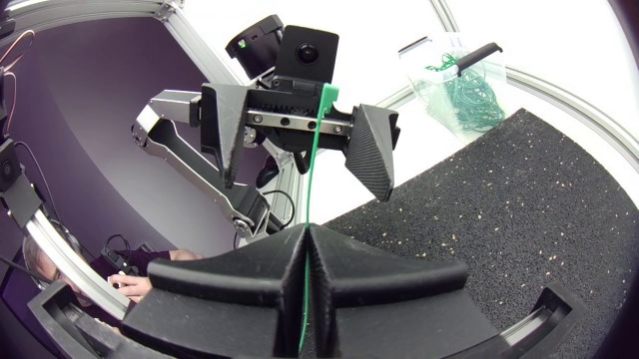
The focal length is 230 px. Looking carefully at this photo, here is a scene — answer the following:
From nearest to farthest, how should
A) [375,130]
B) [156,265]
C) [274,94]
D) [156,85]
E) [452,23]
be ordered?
[156,265] < [375,130] < [274,94] < [452,23] < [156,85]

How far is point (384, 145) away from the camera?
0.12 m

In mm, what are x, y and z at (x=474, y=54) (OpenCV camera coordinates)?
(265, -184, 260)

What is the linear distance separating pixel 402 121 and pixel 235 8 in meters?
0.63

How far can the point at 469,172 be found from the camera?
32.4 centimetres

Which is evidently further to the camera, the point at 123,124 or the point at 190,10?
the point at 123,124

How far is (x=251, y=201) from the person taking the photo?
449 millimetres

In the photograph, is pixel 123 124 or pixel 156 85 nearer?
pixel 123 124

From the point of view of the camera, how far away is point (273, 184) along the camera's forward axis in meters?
0.79

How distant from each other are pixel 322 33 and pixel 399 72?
2.049 feet

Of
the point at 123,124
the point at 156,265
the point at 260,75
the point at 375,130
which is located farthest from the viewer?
the point at 123,124

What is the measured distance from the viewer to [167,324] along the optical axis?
2.8 cm

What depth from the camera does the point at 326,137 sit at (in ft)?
0.58

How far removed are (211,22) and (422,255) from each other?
0.83 m

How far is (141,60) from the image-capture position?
1.33 m

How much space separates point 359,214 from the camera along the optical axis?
428 mm

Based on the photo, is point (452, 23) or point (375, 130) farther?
point (452, 23)

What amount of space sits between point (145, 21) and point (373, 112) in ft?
7.81

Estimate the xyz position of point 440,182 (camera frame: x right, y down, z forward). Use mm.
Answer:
(230, 26, 352)

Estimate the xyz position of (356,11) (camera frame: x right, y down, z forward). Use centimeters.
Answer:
(14.4, -48.3, 56.7)

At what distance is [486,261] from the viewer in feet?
0.67

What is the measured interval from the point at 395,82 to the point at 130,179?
1491 millimetres

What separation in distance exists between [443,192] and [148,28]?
8.072 ft
